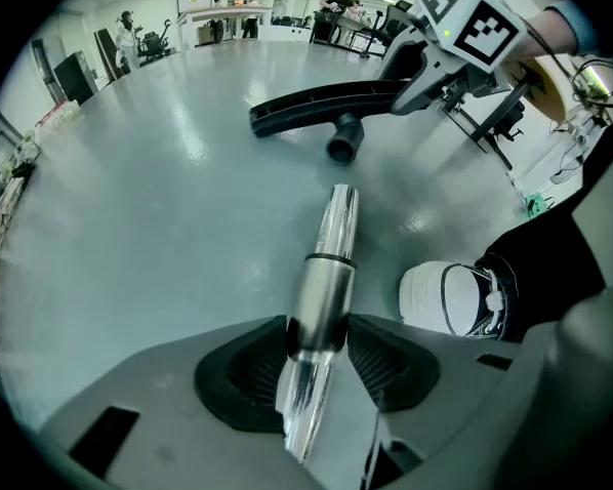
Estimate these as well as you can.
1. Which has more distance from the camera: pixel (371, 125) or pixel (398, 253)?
pixel (371, 125)
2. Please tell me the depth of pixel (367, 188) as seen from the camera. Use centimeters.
19.0
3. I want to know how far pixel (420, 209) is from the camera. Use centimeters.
19.2
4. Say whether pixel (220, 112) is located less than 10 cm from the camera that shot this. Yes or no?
No
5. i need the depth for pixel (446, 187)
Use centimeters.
21.0
